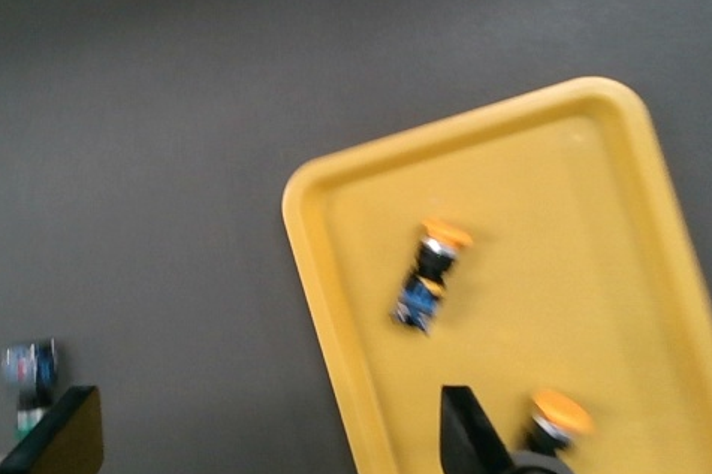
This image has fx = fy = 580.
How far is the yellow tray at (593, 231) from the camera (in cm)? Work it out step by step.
Actual size ≈ 27.2 cm
Edges: (340, 409), (710, 300)
Apparent size = sqrt((710 - 340)^2 + (409 - 300)^2) = 386 px
Distance = focal length * actual size / apparent size = 580 * 27.2 / 386 = 40.9 cm
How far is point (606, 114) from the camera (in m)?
0.411
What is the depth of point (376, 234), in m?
0.459
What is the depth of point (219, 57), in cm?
48.6
